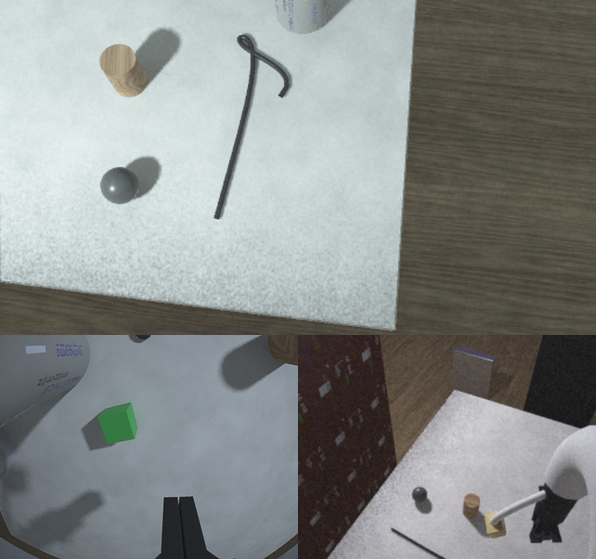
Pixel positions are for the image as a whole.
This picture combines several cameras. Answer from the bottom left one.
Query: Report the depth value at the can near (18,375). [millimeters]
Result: 55 millimeters.
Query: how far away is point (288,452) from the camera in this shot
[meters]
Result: 0.177 meters.
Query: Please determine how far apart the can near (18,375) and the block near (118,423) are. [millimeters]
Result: 91 millimeters.
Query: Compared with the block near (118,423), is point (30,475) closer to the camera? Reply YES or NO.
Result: NO.
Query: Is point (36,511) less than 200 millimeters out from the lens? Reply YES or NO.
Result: NO.
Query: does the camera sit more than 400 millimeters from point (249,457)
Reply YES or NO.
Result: NO.
